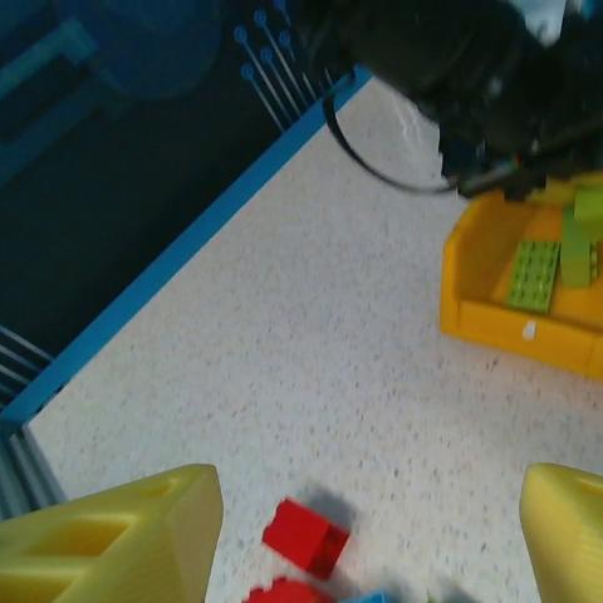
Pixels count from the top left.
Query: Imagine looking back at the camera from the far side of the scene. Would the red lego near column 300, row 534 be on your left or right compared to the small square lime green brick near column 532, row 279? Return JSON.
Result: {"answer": "right"}
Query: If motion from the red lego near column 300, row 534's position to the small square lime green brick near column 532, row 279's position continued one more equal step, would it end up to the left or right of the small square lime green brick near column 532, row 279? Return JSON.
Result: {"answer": "right"}
